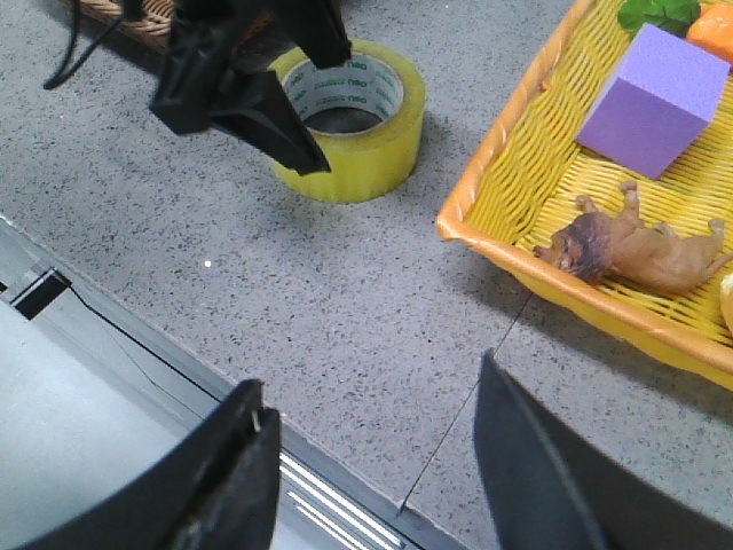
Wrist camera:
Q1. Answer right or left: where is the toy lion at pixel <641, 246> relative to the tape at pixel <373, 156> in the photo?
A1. right

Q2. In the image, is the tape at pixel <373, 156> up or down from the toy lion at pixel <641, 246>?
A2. up

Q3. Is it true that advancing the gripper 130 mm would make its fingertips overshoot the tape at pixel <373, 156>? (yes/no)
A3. no

